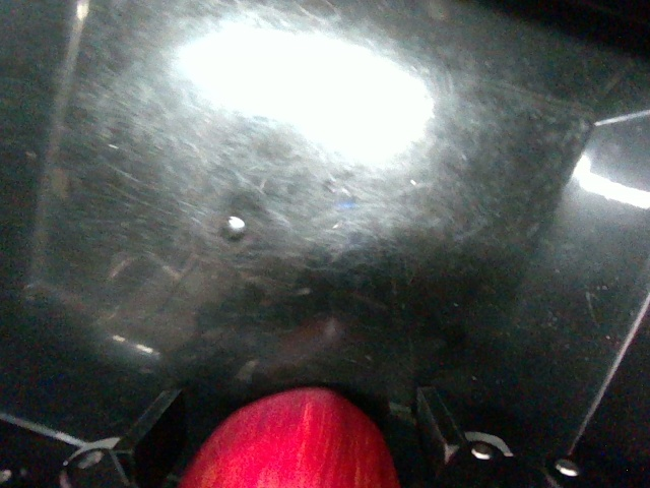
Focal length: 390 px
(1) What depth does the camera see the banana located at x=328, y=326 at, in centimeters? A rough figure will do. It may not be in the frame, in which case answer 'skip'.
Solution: skip
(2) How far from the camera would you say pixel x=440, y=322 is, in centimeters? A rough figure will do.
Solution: About 14 cm
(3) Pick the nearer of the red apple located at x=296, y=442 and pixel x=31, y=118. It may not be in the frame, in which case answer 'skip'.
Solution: The red apple located at x=296, y=442
